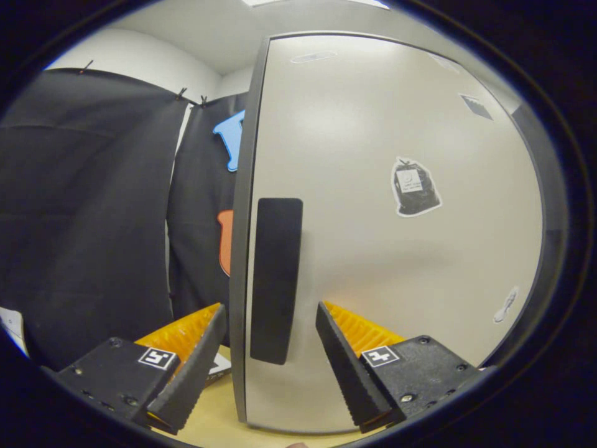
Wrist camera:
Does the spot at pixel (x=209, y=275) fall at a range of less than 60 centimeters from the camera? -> No.
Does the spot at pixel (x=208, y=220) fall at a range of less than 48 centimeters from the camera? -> No.
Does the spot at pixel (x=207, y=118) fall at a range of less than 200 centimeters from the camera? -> Yes.
